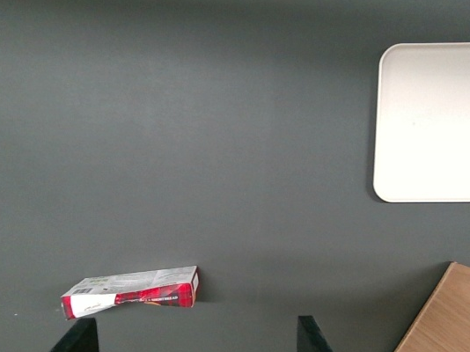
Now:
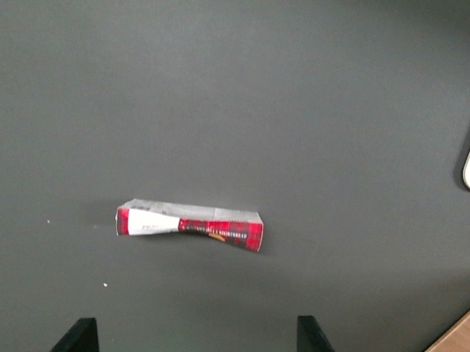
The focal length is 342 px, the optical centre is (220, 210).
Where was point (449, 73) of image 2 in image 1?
[334, 104]
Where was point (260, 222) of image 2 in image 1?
[188, 280]
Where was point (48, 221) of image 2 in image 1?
[15, 314]
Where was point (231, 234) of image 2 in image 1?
[162, 299]
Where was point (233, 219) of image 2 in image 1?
[164, 283]
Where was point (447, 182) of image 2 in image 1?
[363, 199]
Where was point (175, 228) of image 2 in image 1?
[113, 304]
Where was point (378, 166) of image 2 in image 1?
[294, 200]
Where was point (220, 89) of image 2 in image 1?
[135, 166]
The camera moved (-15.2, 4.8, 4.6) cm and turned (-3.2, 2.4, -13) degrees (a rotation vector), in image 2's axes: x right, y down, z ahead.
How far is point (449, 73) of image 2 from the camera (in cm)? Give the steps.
Match in image 1: (334, 104)
Lens distortion: small
Corrected for the turn = (334, 104) rotated by (3.2, -2.4, 13) degrees = (343, 112)
Parallax in x = 343 - 449 = -106 px
Pixels from centre = 343 - 220 = 123 px
Depth = (focal length × move right - pixels from centre × move ahead) / parallax = (342 × (-15.2) - 123 × 4.6) / (-106) = (-5198.4 - 565.8) / (-106) = -5764.2 / (-106) = 54.4 cm
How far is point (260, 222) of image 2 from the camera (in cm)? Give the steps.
Match in image 1: (188, 280)
Lens distortion: small
Corrected for the turn = (188, 280) rotated by (3.2, -2.4, 13) degrees = (161, 250)
Parallax in x = 161 - 260 = -99 px
Pixels from centre = 161 - 220 = -59 px
Depth = (focal length × move right - pixels from centre × move ahead) / parallax = (342 × (-15.2) - (-59) × 4.6) / (-99) = (-5198.4 - (-271.4)) / (-99) = -4927 / (-99) = 49.8 cm
